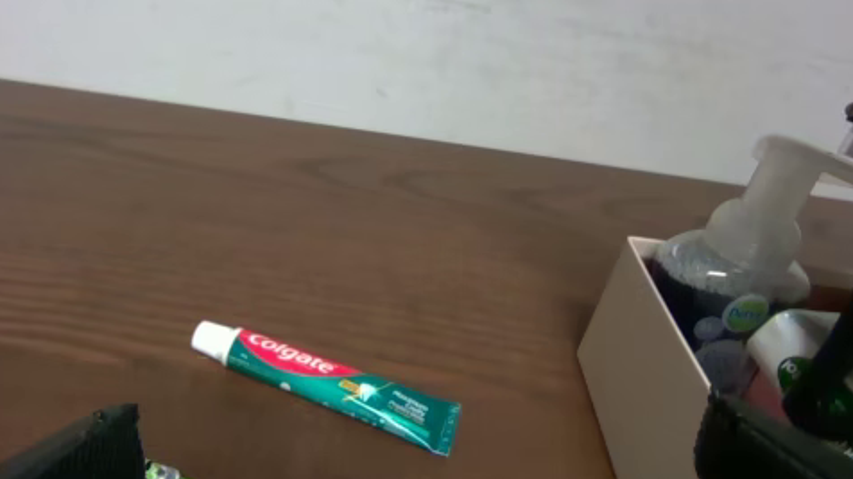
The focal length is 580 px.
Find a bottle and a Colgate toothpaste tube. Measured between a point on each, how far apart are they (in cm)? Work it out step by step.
Bottle: pixel (730, 277), depth ~ 28.4 cm
Colgate toothpaste tube: pixel (359, 393), depth ~ 29.8 cm
Gap across the image ~ 19.3 cm
Depth gap = 29.8 - 28.4 = 1.4 cm
Straight-line distance = sqrt(gap across the image**2 + depth gap**2) = sqrt(19.3**2 + 1.4**2) = 19.4 cm
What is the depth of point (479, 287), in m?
0.416
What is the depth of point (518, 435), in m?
0.311
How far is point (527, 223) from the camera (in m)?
0.507
